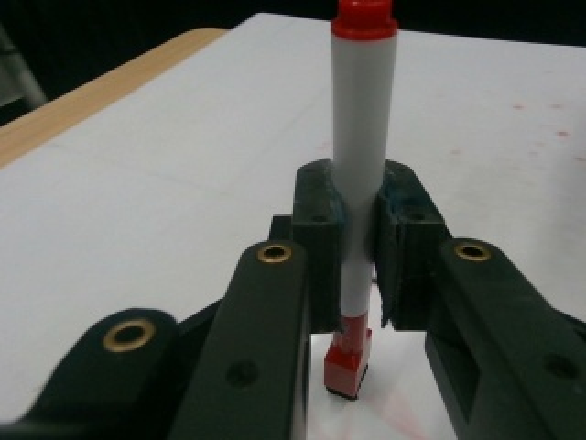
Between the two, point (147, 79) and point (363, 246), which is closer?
point (363, 246)

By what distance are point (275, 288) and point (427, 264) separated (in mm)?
33

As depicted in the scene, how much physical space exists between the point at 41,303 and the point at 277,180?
129 mm

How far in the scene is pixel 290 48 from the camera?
381 mm

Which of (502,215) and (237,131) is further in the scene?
(237,131)

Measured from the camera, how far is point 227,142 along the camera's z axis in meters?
0.27

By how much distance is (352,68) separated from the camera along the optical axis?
0.239 ft

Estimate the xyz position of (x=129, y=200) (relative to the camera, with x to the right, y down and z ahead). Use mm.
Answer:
(-93, -11, 237)

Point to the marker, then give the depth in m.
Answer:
[361, 184], 0.089 m

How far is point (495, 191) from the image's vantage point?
20.8 centimetres

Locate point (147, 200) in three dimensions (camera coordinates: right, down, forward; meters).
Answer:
(-0.082, -0.011, 0.235)

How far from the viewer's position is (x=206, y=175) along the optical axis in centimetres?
24.7

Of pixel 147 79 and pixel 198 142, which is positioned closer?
pixel 198 142

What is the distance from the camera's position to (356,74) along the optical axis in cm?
7.3

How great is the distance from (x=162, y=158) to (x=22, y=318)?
121 mm

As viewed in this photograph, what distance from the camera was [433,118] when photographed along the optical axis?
0.27m

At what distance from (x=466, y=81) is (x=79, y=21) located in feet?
5.98

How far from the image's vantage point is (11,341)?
174mm
